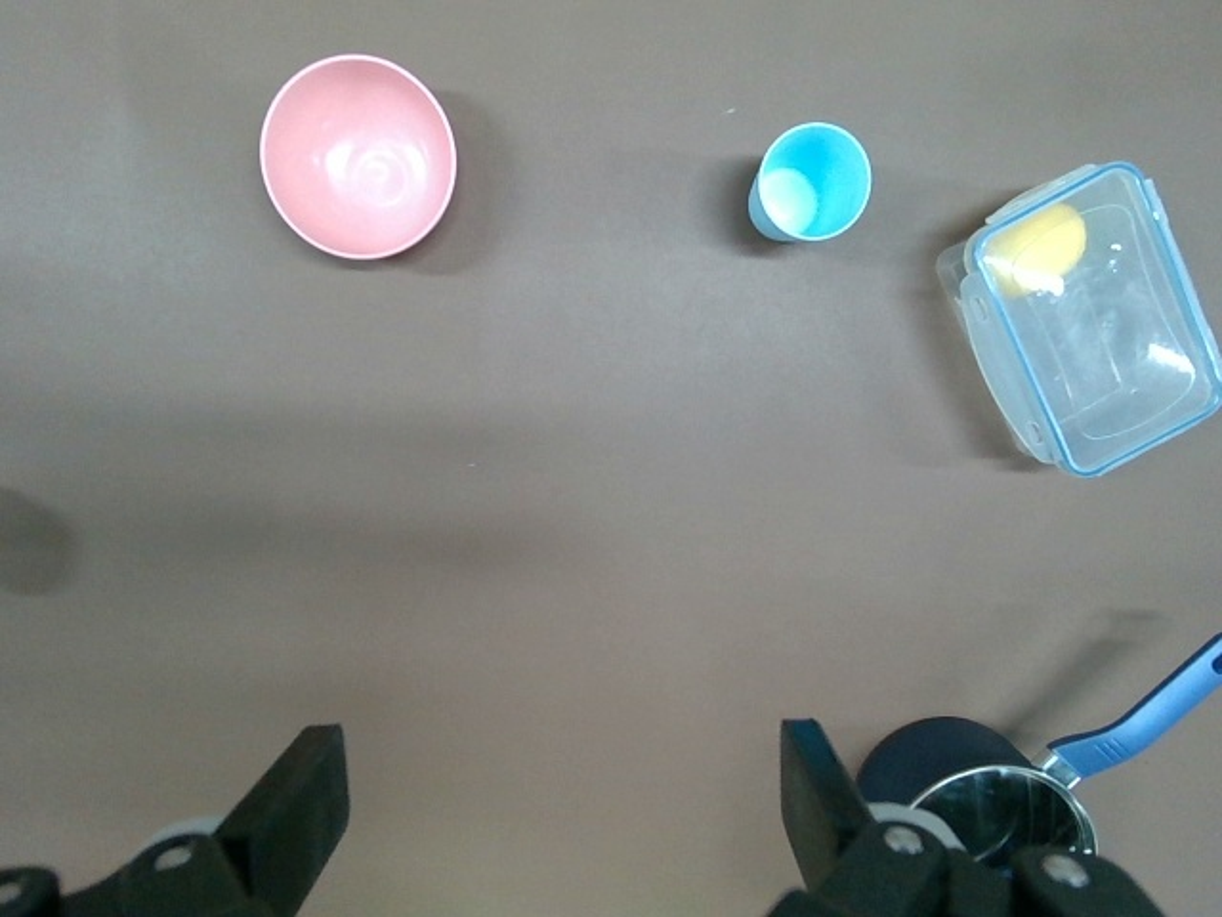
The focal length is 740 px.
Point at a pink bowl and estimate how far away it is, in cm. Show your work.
Position in the image: (358, 157)
Edges: (358, 56), (358, 258)
Size in the image = 258 - 56 = 202 px
Physical size: about 13.5 cm
Distance from the camera = focal length * physical size / size in the image = 740 * 13.5 / 202 = 49.5 cm
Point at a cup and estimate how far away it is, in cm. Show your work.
Position in the image: (812, 182)
Edges: (810, 123), (810, 239)
Size in the image = 239 - 123 = 116 px
Physical size: about 8.1 cm
Distance from the camera = focal length * physical size / size in the image = 740 * 8.1 / 116 = 51.7 cm
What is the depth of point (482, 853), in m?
0.65
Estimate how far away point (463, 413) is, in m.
0.59
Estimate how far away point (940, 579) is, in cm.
62.5
